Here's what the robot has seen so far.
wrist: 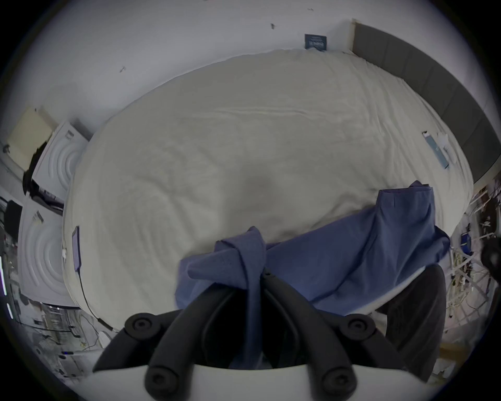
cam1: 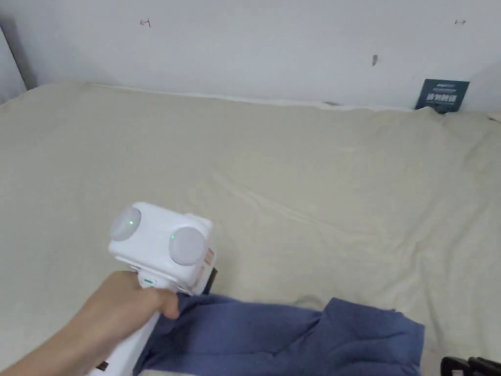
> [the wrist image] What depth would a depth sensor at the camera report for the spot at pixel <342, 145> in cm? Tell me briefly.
The distance between the lens and the spot at pixel <342, 145> is 21.2 centimetres.
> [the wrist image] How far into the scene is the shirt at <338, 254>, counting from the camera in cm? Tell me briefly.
Looking through the camera, the shirt at <338, 254> is about 13.9 centimetres away.
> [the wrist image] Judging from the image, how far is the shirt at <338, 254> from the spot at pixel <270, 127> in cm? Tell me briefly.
The Euclidean distance from the shirt at <338, 254> to the spot at pixel <270, 127> measures 23.0 centimetres.
